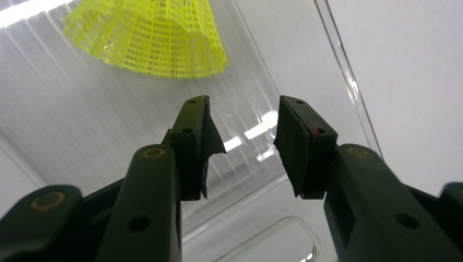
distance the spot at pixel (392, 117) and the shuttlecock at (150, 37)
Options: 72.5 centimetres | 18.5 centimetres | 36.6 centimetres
18.5 centimetres
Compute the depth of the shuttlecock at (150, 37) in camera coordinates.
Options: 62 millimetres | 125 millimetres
125 millimetres
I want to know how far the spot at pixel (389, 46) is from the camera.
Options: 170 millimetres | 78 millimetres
170 millimetres
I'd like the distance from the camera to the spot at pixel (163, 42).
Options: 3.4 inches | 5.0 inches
5.0 inches
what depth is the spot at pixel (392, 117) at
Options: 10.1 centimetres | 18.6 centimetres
18.6 centimetres
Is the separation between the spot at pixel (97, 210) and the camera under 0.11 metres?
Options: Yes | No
Yes
